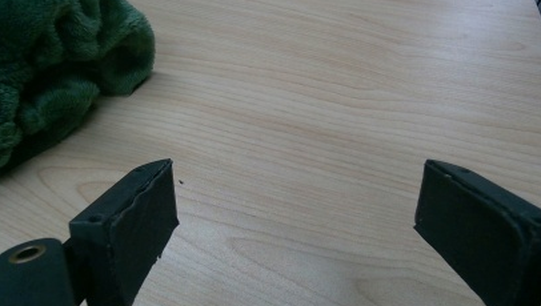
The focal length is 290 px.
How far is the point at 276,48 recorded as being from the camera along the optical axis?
226mm

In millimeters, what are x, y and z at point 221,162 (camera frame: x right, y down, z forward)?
(-27, 6, 162)

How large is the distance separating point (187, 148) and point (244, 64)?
8.3 centimetres

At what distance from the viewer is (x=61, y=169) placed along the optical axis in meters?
0.159

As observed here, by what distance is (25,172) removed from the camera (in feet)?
0.519

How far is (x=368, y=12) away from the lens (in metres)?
0.258

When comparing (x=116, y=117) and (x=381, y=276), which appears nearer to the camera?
(x=381, y=276)

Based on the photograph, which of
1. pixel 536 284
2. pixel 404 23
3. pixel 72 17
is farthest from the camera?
pixel 404 23

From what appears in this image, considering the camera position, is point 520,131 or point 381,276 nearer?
point 381,276

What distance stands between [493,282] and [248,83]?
169 millimetres

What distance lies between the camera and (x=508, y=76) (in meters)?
0.205

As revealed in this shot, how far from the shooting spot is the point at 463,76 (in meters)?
0.205

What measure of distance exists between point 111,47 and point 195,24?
97 millimetres

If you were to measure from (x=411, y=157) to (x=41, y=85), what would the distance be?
0.204 metres

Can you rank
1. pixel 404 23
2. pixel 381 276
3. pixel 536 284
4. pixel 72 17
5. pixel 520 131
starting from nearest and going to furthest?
pixel 536 284, pixel 381 276, pixel 72 17, pixel 520 131, pixel 404 23

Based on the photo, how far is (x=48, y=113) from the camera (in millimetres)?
152

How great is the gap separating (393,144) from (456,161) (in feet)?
0.113

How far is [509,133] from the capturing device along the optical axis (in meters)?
0.173

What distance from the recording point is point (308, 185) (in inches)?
6.00

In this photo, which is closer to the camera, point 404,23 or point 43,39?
point 43,39

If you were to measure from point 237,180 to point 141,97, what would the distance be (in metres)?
0.094

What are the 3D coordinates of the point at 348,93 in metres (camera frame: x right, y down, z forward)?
(0.052, -0.040, 0.194)

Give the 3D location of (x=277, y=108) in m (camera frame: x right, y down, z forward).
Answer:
(0.005, -0.029, 0.186)
